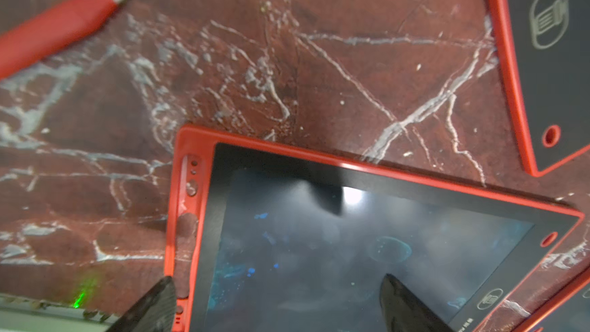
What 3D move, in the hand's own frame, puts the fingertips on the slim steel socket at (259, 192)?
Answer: I don't see any slim steel socket in this image.
